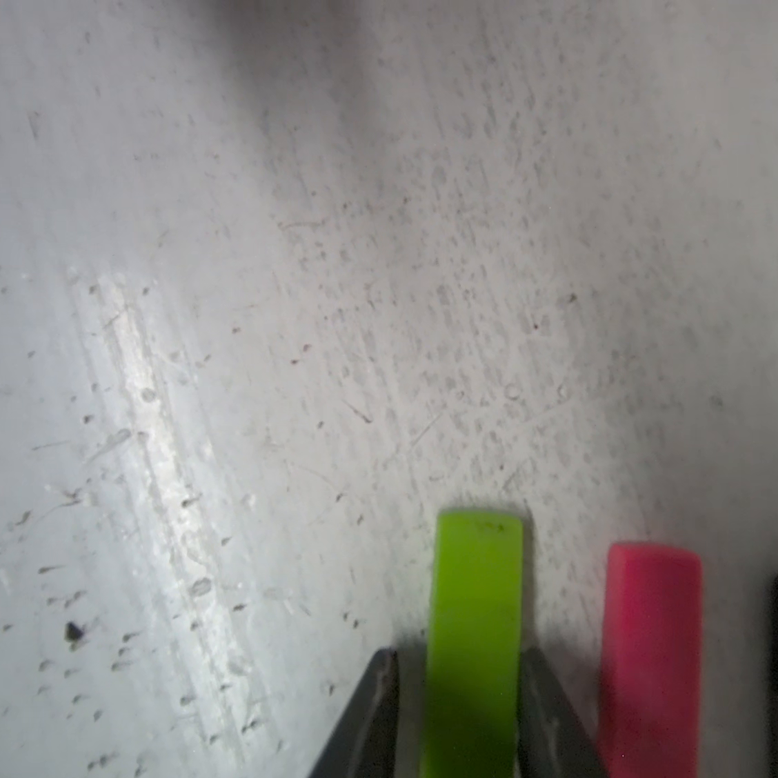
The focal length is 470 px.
Suppose a light puff of air blows the pink drive at [650, 667] slightly toward the camera's left. Do the pink drive at [650, 667] and the green drive at [470, 608] end up closer together or further apart? Answer in JSON. -> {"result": "closer together"}
From the camera's spot, on which side of the pink drive at [650, 667] should I tell someone to look for the green drive at [470, 608], right or left? Answer in JSON. -> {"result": "left"}
